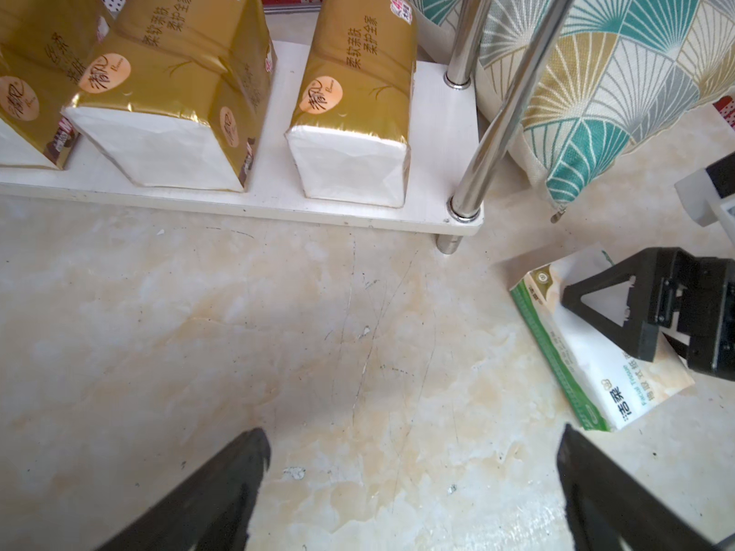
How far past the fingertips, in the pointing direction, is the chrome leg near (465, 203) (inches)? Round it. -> Along the gripper's pointing direction, the chrome leg near (465, 203) lies ahead of the fingertips by 8 inches.
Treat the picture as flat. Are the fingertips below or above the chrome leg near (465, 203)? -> In the picture, the fingertips are below the chrome leg near (465, 203).
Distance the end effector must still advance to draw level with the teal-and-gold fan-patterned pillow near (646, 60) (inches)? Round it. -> Measured along the approach axis, the fingertips are short of the teal-and-gold fan-patterned pillow near (646, 60) by 10 inches.
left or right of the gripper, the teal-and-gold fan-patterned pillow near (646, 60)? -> In the photo, the teal-and-gold fan-patterned pillow near (646, 60) is found to the right of the gripper.
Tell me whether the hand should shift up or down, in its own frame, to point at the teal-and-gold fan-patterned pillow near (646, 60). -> For pointing at the teal-and-gold fan-patterned pillow near (646, 60), the required vertical shift in the gripper's own frame is up.
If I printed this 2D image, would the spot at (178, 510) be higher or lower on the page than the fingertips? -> The spot at (178, 510) is lower in the 2D image.
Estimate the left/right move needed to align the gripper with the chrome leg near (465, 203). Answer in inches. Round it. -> With respect to the gripper tips, the lateral displacement of the chrome leg near (465, 203) is 2 inches to the right.
